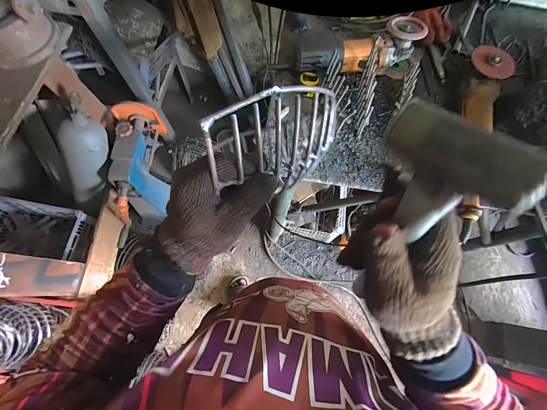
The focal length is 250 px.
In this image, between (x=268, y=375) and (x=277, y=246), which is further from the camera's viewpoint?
(x=277, y=246)

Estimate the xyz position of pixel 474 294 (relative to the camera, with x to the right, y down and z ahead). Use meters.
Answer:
(1.033, 0.461, 1.299)

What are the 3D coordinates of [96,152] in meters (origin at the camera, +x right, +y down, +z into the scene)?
(-0.674, -0.199, 0.963)

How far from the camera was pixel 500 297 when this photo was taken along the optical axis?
1.276 meters

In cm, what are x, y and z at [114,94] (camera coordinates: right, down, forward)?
(-77.7, -54.1, 123.6)

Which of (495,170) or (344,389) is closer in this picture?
(495,170)

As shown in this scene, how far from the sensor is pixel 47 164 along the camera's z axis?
1174 millimetres

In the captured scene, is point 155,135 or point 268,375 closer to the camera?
point 268,375

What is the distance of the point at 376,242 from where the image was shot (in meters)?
0.171

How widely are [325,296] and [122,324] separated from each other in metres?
0.254

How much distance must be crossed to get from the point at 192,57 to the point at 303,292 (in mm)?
1499

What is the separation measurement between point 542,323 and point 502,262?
1.010 ft

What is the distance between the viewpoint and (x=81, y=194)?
3.584ft

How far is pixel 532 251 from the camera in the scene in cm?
132.8

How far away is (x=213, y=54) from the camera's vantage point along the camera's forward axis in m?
1.122

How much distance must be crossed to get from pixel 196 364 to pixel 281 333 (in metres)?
0.092

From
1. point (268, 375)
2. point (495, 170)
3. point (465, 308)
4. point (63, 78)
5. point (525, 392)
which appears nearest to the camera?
point (495, 170)

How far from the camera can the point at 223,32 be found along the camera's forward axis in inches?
42.21

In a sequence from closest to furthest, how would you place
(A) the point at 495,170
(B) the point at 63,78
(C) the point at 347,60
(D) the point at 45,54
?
1. (A) the point at 495,170
2. (C) the point at 347,60
3. (D) the point at 45,54
4. (B) the point at 63,78

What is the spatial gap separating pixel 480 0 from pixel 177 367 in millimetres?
1038

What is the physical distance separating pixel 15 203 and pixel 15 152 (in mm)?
279

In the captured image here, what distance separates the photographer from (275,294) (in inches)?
13.32

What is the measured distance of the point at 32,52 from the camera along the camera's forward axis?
72.1 cm
